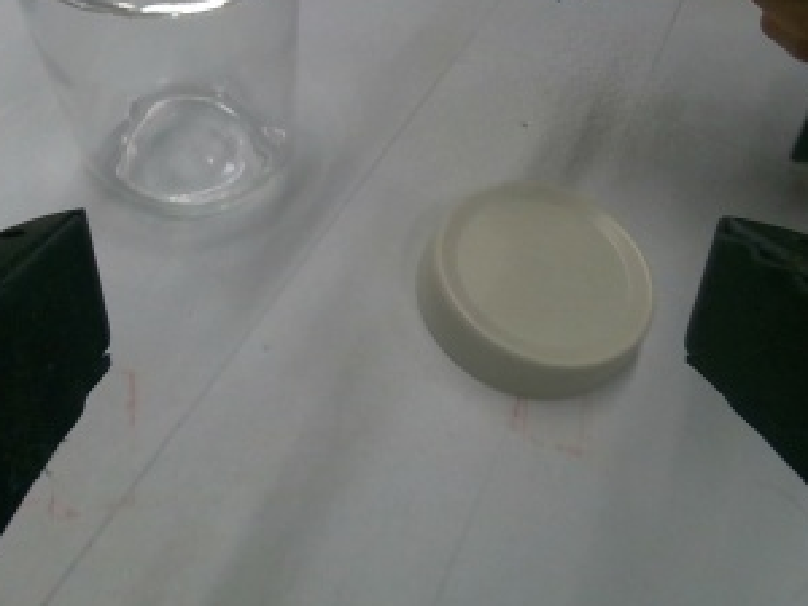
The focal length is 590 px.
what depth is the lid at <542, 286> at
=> 20.4 cm
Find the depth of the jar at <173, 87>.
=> 18.5 cm
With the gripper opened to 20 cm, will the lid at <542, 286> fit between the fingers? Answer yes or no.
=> yes
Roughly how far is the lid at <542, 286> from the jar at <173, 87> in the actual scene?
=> 13.9 cm
